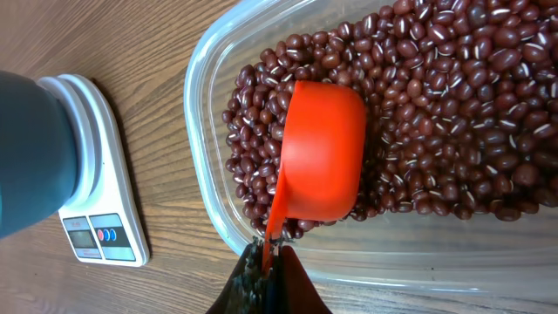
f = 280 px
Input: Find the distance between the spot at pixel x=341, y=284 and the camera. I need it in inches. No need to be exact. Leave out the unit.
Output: 7
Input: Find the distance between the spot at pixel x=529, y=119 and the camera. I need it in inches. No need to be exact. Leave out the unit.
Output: 4
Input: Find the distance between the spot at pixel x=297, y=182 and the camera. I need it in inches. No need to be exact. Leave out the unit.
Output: 4
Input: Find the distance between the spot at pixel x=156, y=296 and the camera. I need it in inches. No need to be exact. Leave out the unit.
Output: 12
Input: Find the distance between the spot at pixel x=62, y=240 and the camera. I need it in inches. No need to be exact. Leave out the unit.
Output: 17
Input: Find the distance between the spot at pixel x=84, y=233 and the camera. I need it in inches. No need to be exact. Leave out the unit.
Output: 13
